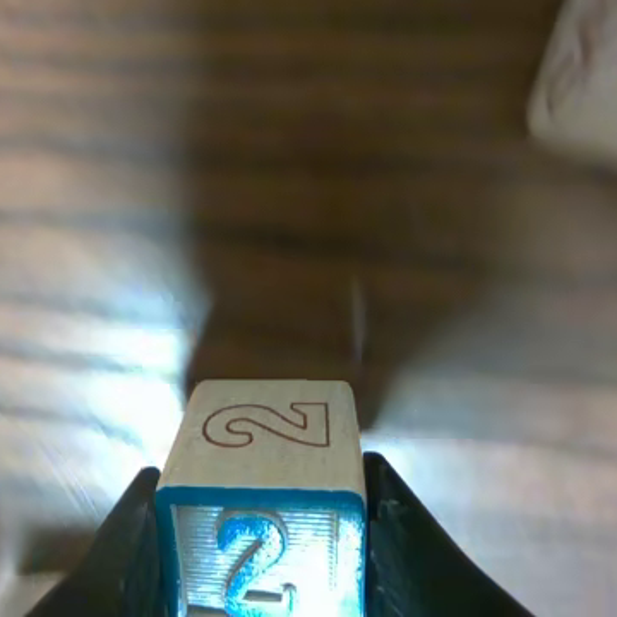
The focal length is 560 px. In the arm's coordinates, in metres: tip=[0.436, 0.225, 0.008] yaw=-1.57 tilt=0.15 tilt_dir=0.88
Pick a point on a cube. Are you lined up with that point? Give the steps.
Cube: at (261, 489)
Going straight down, the gripper lands at: (245, 510)
Error right in the picture ≈ 0.004 m
Error up in the picture ≈ 0.016 m
Picture right, in the arm's axes = (cos(yaw), sin(yaw)) = (cos(-1.57), sin(-1.57)) = (0.001, -1.000)
Picture up, in the arm's axes = (-sin(yaw), cos(yaw)) = (1.000, 0.001)
Move = error right * picture right + error up * picture up = 0.004 * (0.001, -1.000) + 0.016 * (1.000, 0.001) = (0.016, -0.004) m
New position = tip + move = (0.436, 0.225) + (0.016, -0.004) = (0.452, 0.221) m
Distance to move = sqrt(0.016^2 + (-0.004)^2) = 0.016 m
Lined up (within 0.02 m)? 0.016 < 0.02, so yes
